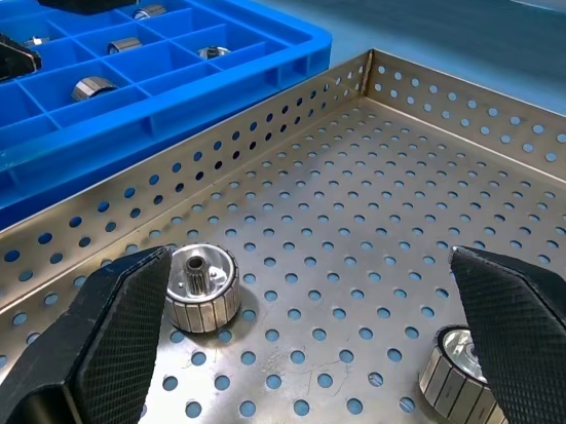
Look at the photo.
**Question:** I want the one farther from the camera, the roller at (202, 286) or the point at (155, 323).
**Answer:** the roller at (202, 286)

**Question:** Which of these is closer to the viewer: the point at (167, 195) or the point at (304, 398)?
**Answer:** the point at (304, 398)

**Question:** Let me know the depth of the point at (430, 379). In millimeters, please.
**Answer:** 155 millimetres

**Question:** Distance of the point at (386, 12) from the lens (millimeters)?
**Answer:** 481 millimetres

**Question:** Tell me the distance between the point at (536, 267) and the point at (304, 398). In millimeters, please.
**Answer:** 113 millimetres

**Question:** I'd like the distance from the camera to the point at (192, 311). In millimeters, please.
**Answer:** 166 millimetres

**Question:** How far from the roller at (202, 286) is the point at (386, 12) (millimeters)?
**Answer:** 437 millimetres

